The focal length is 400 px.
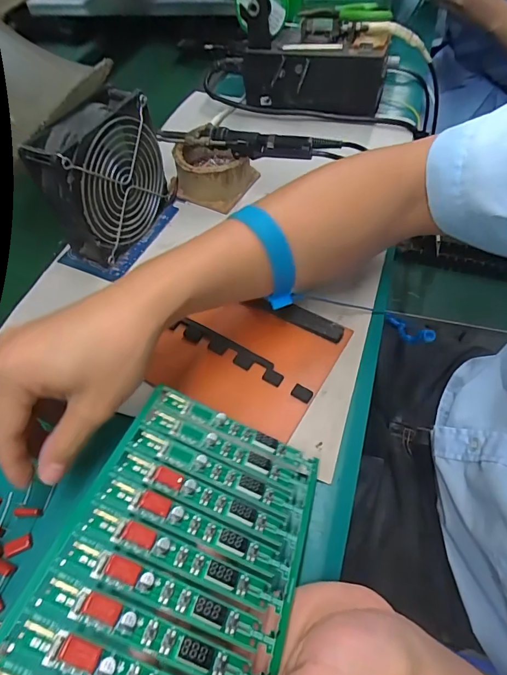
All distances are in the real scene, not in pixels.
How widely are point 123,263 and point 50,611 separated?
0.304 meters

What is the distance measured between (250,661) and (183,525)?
68mm

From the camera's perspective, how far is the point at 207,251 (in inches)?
10.15

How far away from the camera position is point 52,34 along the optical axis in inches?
27.93

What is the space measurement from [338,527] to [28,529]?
0.692ft

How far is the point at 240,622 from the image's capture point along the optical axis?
19.4 cm

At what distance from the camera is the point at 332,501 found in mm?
275

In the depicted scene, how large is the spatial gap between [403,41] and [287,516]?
57.4 centimetres

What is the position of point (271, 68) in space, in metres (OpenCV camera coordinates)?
(0.023, -0.341, 0.501)

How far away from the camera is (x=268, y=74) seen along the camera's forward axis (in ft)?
1.669

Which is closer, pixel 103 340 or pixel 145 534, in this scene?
pixel 145 534

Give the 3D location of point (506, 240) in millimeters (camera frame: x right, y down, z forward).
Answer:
(186, -71, 291)

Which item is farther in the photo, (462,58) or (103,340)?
(462,58)

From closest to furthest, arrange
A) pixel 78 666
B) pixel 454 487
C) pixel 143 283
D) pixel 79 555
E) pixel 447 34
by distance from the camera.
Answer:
pixel 78 666, pixel 79 555, pixel 143 283, pixel 454 487, pixel 447 34

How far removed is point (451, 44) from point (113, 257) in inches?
36.31

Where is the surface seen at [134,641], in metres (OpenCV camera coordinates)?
(-0.053, 0.136, 0.177)

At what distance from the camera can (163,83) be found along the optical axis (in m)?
0.687

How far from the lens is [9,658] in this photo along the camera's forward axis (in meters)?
0.162

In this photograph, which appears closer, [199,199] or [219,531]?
[219,531]

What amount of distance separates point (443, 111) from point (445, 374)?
27.03 inches

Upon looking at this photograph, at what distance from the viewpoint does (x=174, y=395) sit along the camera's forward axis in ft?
0.875

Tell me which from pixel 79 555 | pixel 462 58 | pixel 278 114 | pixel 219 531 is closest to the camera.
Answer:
pixel 79 555

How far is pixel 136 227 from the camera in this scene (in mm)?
408
